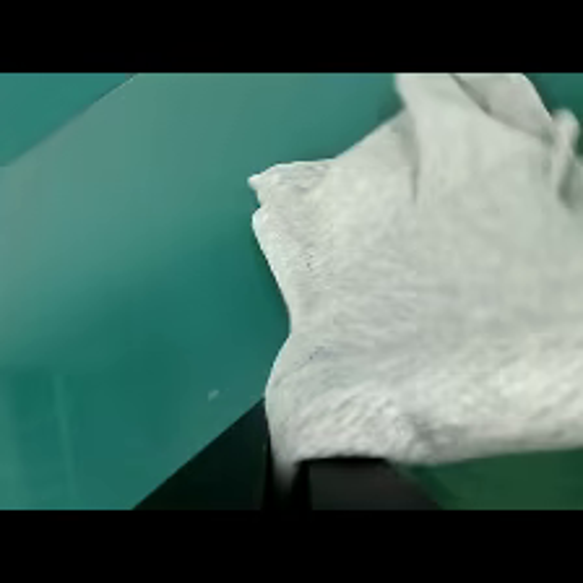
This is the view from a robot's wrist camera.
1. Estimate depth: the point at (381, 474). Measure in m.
approximately 0.114 m
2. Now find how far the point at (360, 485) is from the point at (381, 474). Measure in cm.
approximately 0.6 cm
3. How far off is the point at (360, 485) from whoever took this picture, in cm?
approximately 11.0 cm
